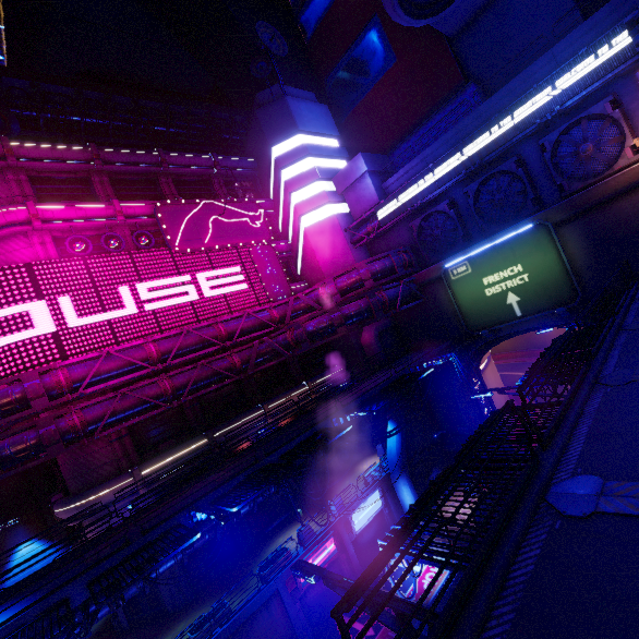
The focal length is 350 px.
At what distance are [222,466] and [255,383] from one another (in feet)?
42.3

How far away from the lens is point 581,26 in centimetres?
2050

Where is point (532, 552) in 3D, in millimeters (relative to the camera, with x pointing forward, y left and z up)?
(4569, -2895, -3155)

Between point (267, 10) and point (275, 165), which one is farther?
point (267, 10)

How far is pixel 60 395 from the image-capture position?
798 inches

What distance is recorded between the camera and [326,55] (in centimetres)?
4004

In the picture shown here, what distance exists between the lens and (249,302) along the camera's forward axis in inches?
1195

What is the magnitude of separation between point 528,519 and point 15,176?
3292 cm

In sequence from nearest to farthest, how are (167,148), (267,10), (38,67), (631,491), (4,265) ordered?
(631,491) < (4,265) < (167,148) < (267,10) < (38,67)

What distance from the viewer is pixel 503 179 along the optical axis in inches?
974

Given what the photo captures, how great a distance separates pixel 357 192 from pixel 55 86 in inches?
1111

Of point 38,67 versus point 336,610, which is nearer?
point 336,610

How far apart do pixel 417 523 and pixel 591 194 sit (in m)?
22.8

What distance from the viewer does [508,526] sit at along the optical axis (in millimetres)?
5016

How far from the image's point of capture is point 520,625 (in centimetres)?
371

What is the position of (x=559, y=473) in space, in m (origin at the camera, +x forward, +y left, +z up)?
(5.91, -4.21, -2.70)

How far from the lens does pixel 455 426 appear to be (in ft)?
97.3

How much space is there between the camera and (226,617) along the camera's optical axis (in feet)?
61.8

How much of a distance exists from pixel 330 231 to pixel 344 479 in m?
23.2

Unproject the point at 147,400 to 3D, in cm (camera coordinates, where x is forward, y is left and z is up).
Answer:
(2172, 1053, -501)

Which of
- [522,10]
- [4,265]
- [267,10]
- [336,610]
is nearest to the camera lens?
[336,610]

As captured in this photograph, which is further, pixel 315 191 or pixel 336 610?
pixel 315 191

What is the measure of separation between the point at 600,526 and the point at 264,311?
1061 inches
